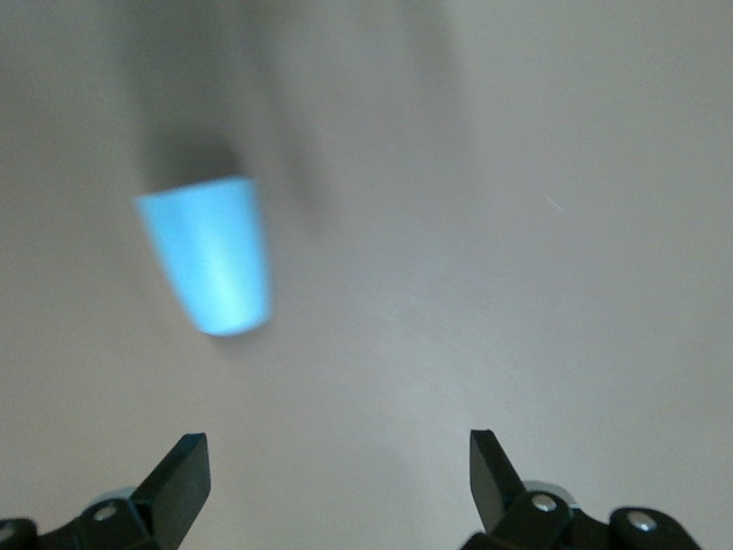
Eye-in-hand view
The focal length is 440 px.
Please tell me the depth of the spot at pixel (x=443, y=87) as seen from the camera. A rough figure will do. 0.36 metres.
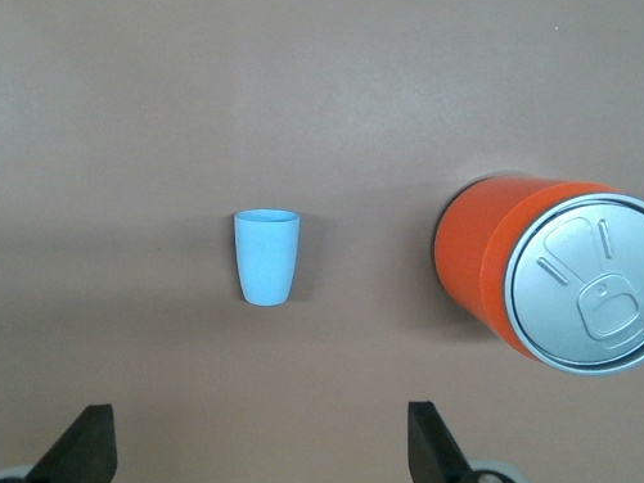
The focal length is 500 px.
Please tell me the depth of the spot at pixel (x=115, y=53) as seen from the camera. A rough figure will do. 0.59 metres.
